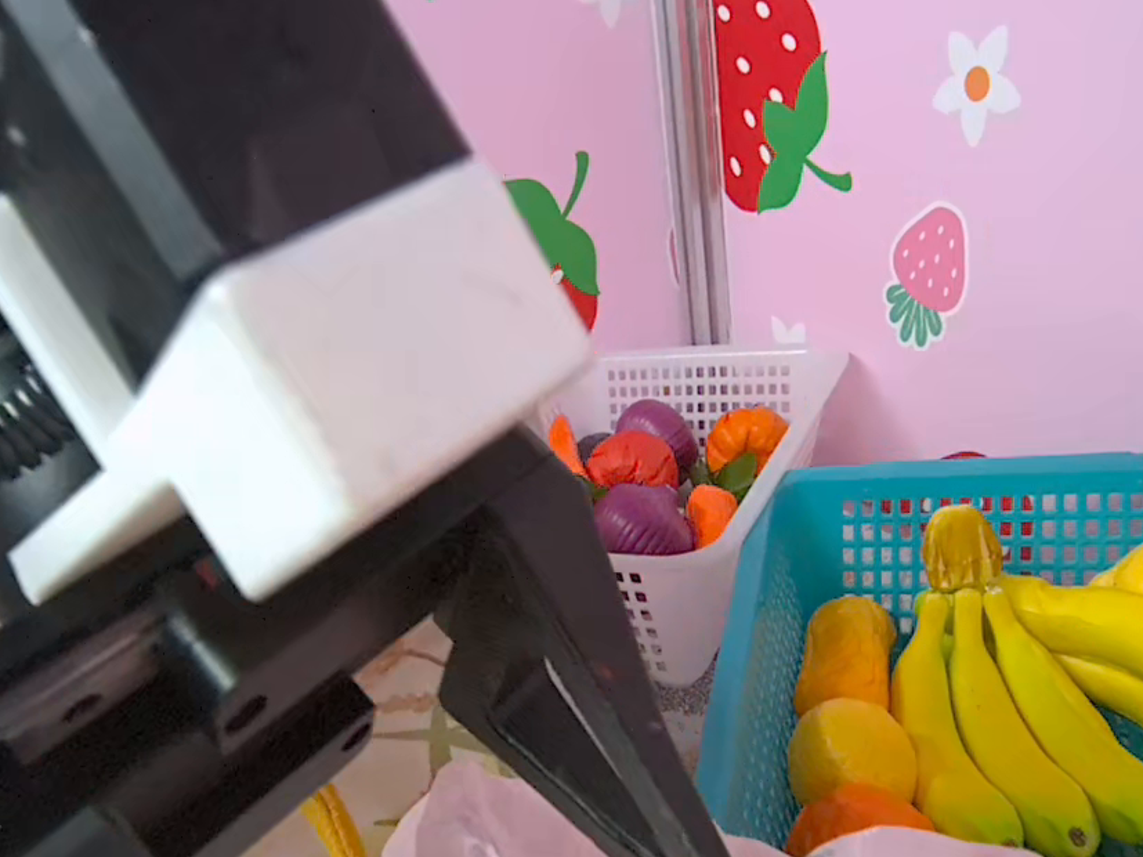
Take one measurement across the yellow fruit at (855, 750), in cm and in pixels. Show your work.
Real size ≈ 5.4 cm
Edges: (789, 753), (913, 748)
Apparent size = √((913 - 789)² + (753 - 748)²) = 124 px
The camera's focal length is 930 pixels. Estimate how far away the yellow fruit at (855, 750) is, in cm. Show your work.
Distance = focal length × real size / apparent size = 930 × 5.4 / 124 = 40.5 cm
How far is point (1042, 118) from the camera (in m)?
0.533
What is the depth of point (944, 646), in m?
0.488
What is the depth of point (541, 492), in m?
0.155
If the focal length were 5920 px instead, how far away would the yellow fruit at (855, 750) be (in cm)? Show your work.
Distance = focal length × real size / apparent size = 5920 × 5.4 / 124 = 257.8 cm
